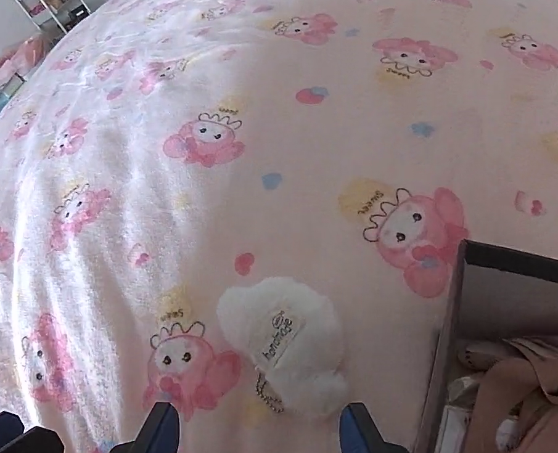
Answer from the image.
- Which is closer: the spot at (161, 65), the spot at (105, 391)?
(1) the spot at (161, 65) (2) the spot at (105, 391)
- 2
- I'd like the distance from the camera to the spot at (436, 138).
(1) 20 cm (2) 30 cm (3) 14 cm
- 2
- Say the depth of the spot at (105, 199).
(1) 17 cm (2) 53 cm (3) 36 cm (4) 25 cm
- 3
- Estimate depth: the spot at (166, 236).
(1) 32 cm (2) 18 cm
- 1
